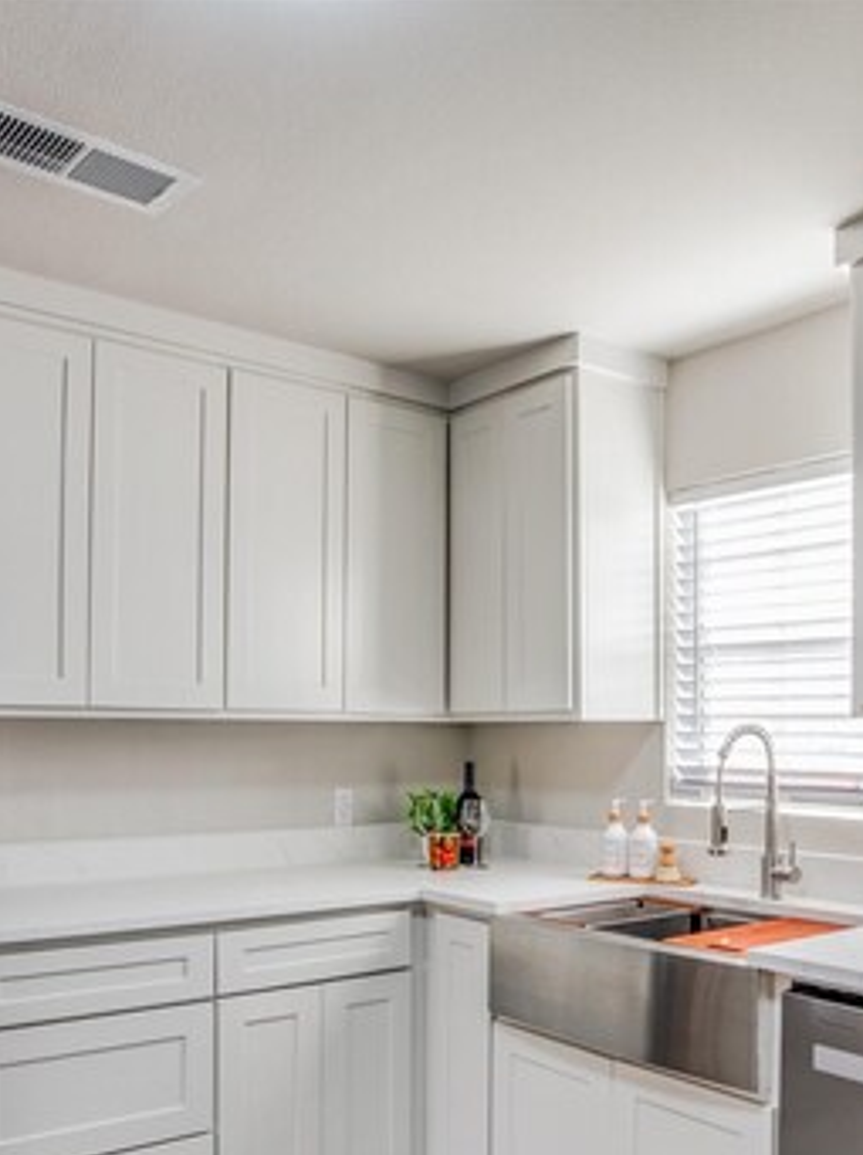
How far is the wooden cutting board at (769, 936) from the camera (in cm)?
243.4
